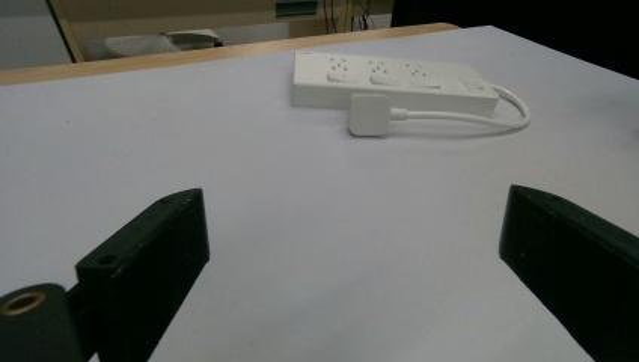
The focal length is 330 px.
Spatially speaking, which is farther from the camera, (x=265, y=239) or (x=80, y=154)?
(x=80, y=154)

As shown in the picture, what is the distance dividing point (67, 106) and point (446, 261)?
34.5cm

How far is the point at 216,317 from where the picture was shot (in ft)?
0.54

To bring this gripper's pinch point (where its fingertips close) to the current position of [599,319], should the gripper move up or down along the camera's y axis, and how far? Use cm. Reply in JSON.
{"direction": "down", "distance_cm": 2.1}

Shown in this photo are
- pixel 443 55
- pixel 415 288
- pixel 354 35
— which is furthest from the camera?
pixel 354 35

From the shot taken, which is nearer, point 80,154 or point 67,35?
point 80,154

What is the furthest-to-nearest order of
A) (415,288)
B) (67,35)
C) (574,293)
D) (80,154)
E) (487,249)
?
(67,35) → (80,154) → (487,249) → (415,288) → (574,293)

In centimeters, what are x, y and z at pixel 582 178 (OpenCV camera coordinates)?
(22.8, -0.2, 28.1)

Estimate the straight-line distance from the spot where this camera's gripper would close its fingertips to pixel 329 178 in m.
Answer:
0.14

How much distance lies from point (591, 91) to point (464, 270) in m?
0.40

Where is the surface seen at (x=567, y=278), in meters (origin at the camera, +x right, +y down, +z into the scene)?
(0.056, 0.022, 0.073)

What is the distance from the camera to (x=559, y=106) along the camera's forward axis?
1.263 ft

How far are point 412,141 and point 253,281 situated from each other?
196mm

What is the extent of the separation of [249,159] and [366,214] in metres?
0.10

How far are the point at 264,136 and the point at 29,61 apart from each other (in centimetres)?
129.0

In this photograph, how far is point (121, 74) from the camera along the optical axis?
35.2cm

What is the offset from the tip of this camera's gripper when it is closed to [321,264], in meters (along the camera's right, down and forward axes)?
(-0.008, 0.042, 0.081)

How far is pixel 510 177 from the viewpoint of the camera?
0.27m

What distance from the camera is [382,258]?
0.660 feet

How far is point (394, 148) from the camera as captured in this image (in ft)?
0.95

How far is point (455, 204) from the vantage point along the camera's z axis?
243 millimetres

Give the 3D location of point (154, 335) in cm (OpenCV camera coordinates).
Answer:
(-3.6, 3.4, 7.2)

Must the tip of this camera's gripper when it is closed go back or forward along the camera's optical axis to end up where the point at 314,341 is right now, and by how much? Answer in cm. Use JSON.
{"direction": "forward", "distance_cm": 4.7}

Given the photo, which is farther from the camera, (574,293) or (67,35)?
(67,35)

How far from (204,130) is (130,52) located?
1.64 metres

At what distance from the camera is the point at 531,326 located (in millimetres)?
176

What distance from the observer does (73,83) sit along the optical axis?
12.89 inches
